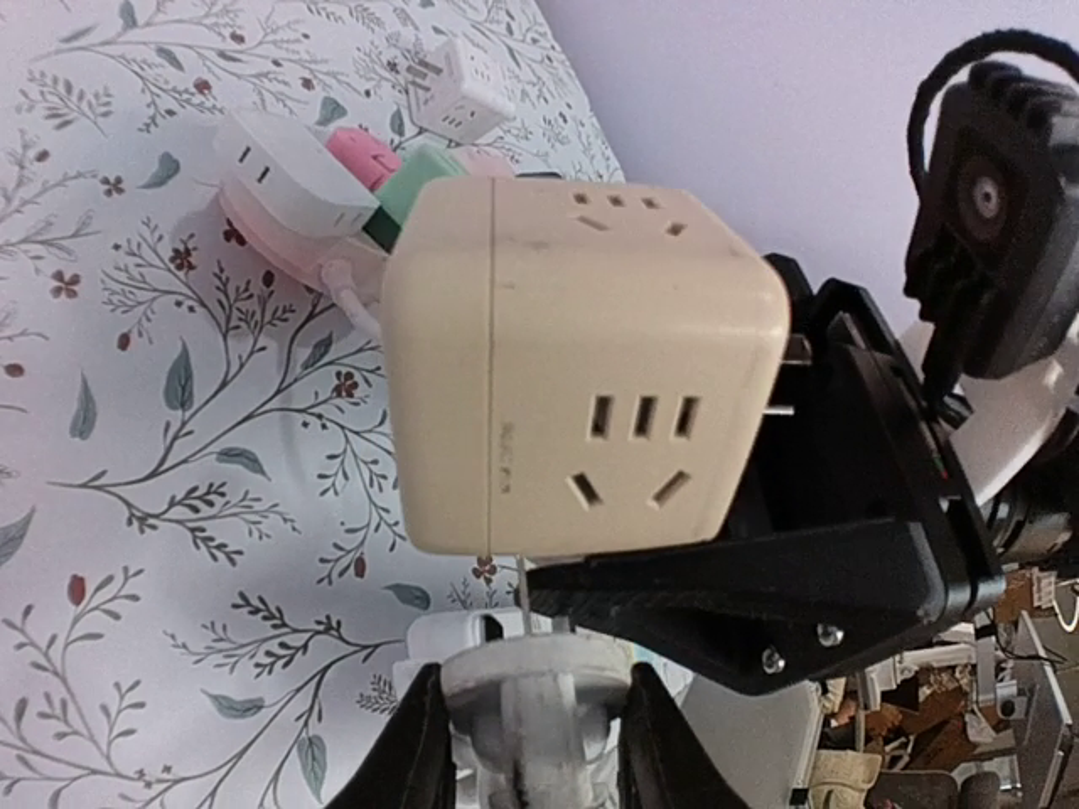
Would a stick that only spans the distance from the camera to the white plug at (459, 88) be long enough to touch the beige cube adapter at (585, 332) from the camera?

yes

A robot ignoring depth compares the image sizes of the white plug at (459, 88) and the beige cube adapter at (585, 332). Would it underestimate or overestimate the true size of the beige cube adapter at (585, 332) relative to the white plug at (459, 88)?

overestimate

